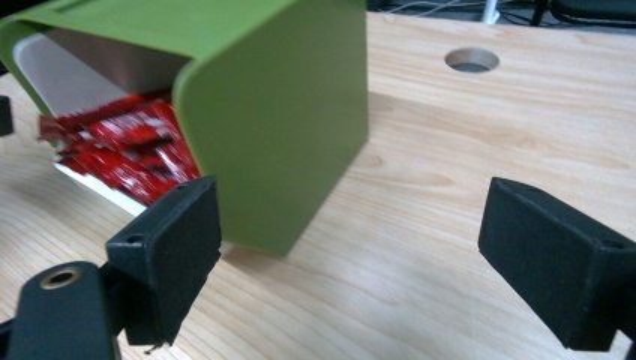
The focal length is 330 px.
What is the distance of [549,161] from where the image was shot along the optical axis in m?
0.222

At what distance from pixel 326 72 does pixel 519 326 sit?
0.158 metres

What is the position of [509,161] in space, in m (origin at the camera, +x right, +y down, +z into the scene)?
(0.134, -0.013, 0.227)

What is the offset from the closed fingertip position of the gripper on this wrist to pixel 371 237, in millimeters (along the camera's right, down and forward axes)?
(24, 29, 87)

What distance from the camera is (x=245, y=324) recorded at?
0.569 feet

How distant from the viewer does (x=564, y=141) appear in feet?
0.762

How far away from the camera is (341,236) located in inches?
7.99

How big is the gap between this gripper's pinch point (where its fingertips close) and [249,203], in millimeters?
53

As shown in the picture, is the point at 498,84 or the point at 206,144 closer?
the point at 206,144

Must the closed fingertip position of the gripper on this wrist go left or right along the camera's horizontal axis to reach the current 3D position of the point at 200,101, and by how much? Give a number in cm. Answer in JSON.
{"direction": "left", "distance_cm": 4.7}

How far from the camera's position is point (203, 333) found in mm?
173

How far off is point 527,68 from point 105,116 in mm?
340

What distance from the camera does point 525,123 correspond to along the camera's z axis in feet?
0.820

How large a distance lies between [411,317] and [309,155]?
10.0 centimetres

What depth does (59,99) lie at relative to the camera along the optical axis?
0.604 feet

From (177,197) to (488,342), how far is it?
0.509 ft

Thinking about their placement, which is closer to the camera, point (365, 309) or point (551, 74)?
point (365, 309)

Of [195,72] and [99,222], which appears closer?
[195,72]

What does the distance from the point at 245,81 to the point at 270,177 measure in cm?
5.0

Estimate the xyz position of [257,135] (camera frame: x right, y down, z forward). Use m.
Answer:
(-0.025, -0.018, 0.138)

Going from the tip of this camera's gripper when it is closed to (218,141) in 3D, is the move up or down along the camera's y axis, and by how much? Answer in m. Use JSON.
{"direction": "up", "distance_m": 0.020}

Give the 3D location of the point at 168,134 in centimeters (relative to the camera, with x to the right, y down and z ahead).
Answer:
(-7.7, -2.4, 16.9)

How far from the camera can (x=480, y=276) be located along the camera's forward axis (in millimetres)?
175

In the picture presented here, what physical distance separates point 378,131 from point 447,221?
9.7 centimetres

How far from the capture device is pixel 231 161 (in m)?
0.129

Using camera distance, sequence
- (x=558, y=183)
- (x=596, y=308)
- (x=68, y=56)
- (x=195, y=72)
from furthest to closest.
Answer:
(x=558, y=183)
(x=68, y=56)
(x=195, y=72)
(x=596, y=308)

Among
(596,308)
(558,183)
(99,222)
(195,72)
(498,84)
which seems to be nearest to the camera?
(596,308)
